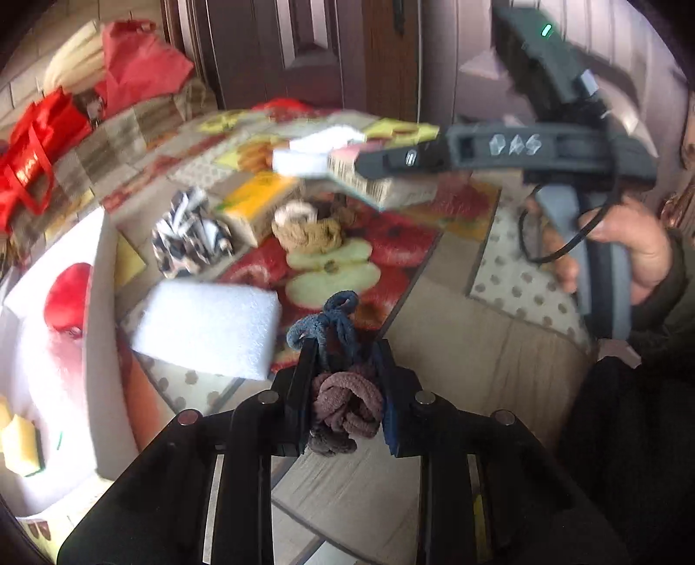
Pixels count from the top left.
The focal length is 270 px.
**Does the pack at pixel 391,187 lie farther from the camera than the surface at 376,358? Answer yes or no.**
yes

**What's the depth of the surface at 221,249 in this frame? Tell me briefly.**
Close to 18.2 cm.

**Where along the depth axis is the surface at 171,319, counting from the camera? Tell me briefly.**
Estimated at 12.7 cm.

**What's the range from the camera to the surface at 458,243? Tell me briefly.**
Approximately 19.3 cm.

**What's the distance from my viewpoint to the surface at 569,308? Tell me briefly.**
It's 14.1 cm away.

